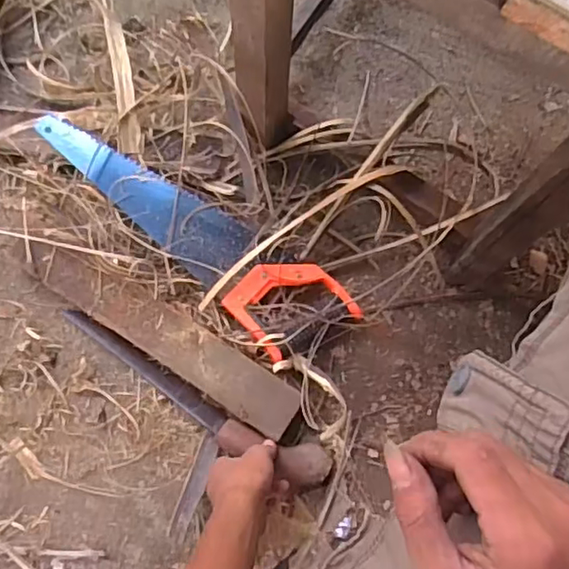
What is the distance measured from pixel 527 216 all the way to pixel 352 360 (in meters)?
0.279

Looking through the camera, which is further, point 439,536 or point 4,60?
point 4,60

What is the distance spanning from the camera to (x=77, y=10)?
2.782ft

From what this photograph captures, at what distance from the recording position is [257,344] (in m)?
0.681

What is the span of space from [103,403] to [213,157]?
32.9cm

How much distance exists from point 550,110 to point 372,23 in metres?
0.280

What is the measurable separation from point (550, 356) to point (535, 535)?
0.123m

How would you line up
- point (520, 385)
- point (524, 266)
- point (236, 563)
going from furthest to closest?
point (524, 266), point (236, 563), point (520, 385)

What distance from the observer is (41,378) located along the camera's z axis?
2.308ft

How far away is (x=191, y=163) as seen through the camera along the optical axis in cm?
74.7

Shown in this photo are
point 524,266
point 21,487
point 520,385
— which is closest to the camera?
point 520,385

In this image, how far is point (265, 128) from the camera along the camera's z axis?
697 millimetres

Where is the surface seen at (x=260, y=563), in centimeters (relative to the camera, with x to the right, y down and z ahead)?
(-2.6, 31.2, 66.5)

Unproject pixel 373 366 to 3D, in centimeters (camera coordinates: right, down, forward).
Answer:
(11.0, 10.1, 73.6)

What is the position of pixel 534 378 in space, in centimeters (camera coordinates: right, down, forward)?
(14.1, 5.3, 33.5)

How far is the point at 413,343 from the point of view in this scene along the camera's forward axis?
2.441 feet

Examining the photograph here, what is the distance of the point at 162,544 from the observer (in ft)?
2.220

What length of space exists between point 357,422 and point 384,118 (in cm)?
41.2

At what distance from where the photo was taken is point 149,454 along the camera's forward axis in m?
0.692

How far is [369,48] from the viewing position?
2.779 feet

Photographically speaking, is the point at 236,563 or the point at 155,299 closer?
the point at 236,563

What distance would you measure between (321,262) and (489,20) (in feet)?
1.356
